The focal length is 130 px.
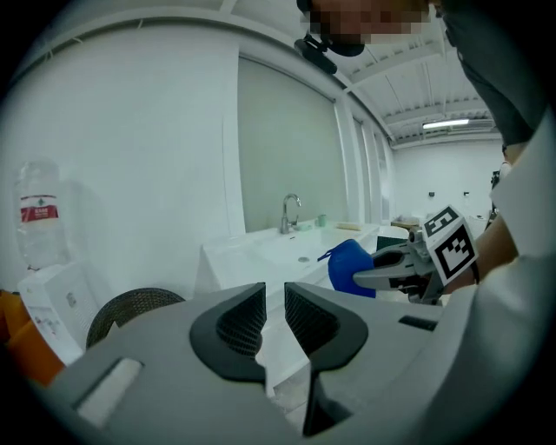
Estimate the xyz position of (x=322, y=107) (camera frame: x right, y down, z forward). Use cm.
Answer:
(62.7, -154.5, 140.2)

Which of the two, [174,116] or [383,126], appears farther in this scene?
[383,126]

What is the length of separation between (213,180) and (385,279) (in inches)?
31.06

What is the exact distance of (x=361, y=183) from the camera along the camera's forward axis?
68.95 inches

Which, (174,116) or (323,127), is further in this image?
(323,127)

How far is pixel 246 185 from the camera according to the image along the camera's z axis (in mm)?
925

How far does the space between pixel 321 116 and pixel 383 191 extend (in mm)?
2497

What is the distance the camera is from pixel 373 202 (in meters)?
2.409

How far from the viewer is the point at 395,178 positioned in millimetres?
3154

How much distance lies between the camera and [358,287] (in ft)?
0.645

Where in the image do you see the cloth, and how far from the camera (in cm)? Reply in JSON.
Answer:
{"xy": [351, 266], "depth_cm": 20.2}

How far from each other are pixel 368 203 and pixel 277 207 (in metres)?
2.210

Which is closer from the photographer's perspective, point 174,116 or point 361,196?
point 174,116

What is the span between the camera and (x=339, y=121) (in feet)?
5.254

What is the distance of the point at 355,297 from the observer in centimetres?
7.4

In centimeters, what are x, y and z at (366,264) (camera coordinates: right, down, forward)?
(15.6, 7.6, 19.6)

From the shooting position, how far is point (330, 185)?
4.959 ft

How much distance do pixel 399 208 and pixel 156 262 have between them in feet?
16.505
